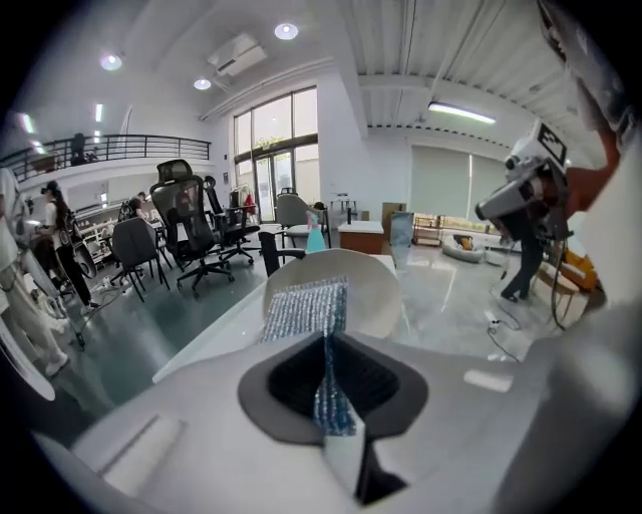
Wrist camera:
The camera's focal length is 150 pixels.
Is the camera closer to the spot at (254, 274) than to the pan at (375, 291)?
Nope.
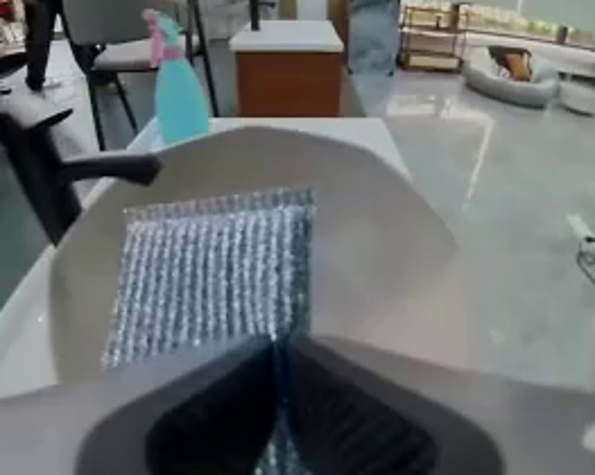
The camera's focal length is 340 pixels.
Is the camera closer to the spot at (487, 150) than to the pan at (424, 265)?
Nope.
